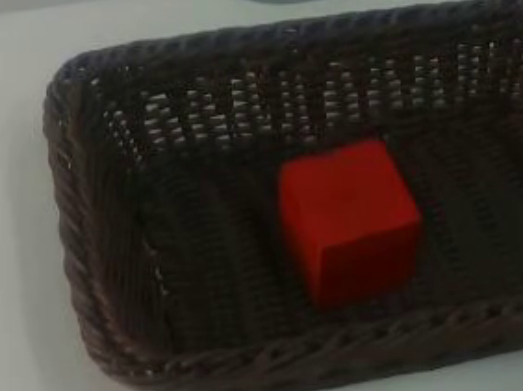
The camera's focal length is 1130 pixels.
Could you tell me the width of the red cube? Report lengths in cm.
About 6.2cm
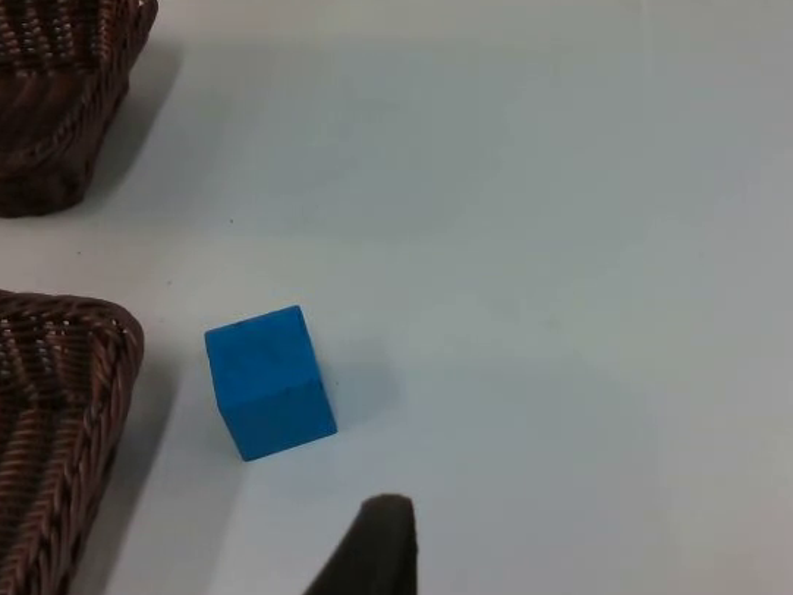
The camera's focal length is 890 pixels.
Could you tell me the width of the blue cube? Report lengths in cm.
About 4.7cm
